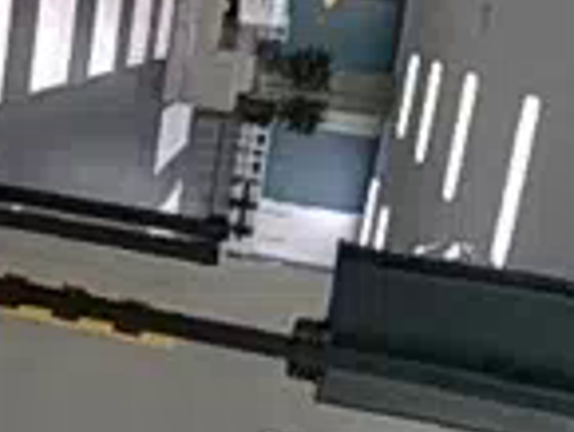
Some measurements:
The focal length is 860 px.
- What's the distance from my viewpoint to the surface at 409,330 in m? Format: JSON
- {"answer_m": 1.8}
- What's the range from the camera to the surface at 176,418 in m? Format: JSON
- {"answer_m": 2.6}
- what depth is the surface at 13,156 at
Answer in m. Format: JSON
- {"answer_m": 3.3}
